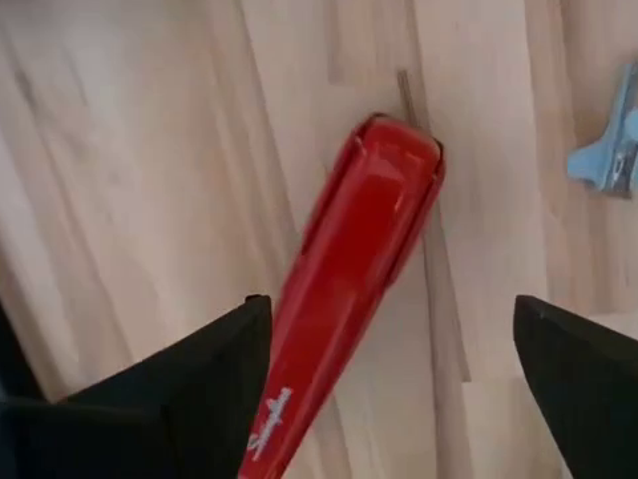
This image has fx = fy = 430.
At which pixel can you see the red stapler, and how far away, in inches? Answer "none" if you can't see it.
x=344, y=272, 6.4 inches
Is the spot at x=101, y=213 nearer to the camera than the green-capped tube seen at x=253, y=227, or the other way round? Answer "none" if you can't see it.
none
